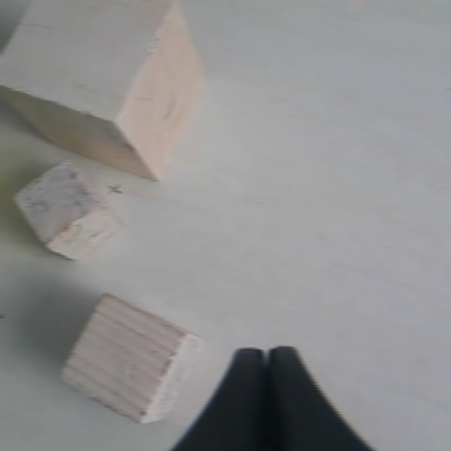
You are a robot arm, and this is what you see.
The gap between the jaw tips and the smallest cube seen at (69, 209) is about 22.3 cm.
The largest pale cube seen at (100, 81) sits 28.0 cm from the camera.
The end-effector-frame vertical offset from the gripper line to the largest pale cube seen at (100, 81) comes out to 5.3 cm up.
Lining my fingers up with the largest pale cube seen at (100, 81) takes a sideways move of 8.2 cm to the left.
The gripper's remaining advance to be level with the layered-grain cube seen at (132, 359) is 13.3 cm.
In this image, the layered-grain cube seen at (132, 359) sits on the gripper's left.
